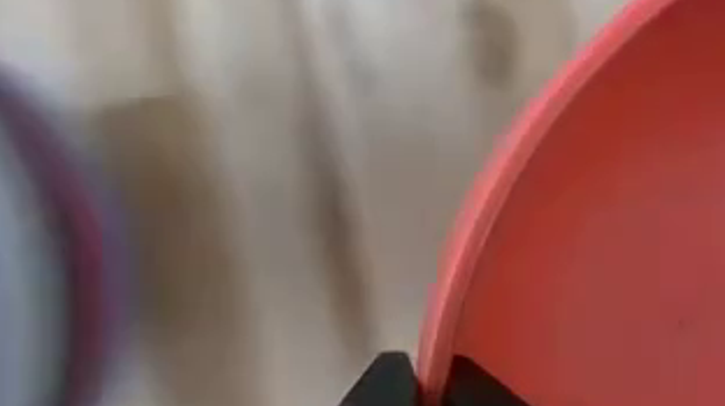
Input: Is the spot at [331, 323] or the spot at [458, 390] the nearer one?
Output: The spot at [458, 390] is closest.
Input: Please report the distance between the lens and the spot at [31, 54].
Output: The camera is 28.0 cm from the spot at [31, 54].
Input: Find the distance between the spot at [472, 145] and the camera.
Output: I'd estimate 28.6 cm.
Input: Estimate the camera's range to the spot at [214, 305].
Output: The depth is 28.2 cm.
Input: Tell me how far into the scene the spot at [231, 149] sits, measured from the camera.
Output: Around 28.3 cm.
